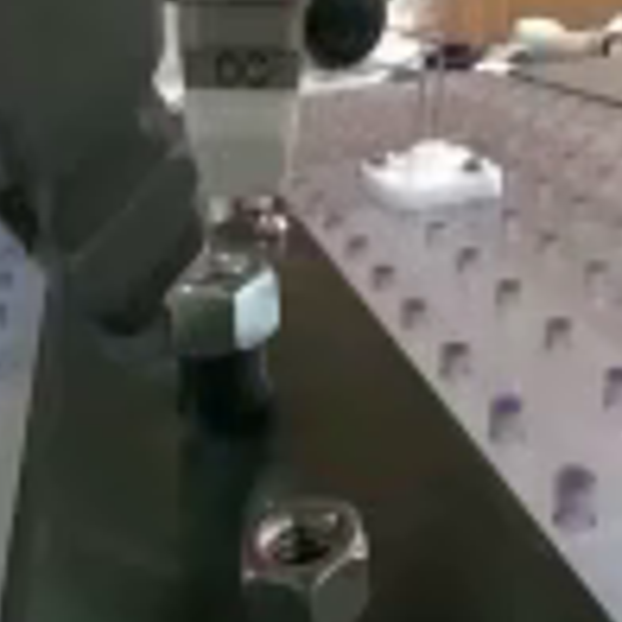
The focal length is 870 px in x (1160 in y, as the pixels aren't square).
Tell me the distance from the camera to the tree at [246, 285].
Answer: No tree in view.
How far are the spot at pixel [301, 238] and the spot at pixel [231, 580] from each other?
Answer: 12.9 cm.
What distance is the nut at [225, 307] from the camera at?
Answer: 15.1 cm.
